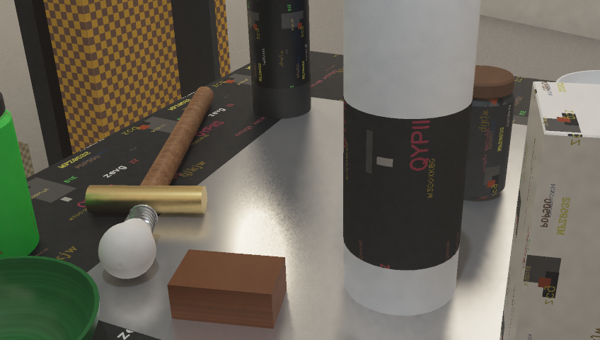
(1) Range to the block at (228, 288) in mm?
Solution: 482 mm
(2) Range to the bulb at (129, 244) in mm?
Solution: 526 mm
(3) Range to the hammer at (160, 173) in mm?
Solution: 669 mm
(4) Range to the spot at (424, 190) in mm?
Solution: 453 mm
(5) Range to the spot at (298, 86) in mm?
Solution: 844 mm
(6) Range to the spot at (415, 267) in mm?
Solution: 479 mm
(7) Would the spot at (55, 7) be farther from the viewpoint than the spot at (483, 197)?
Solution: yes
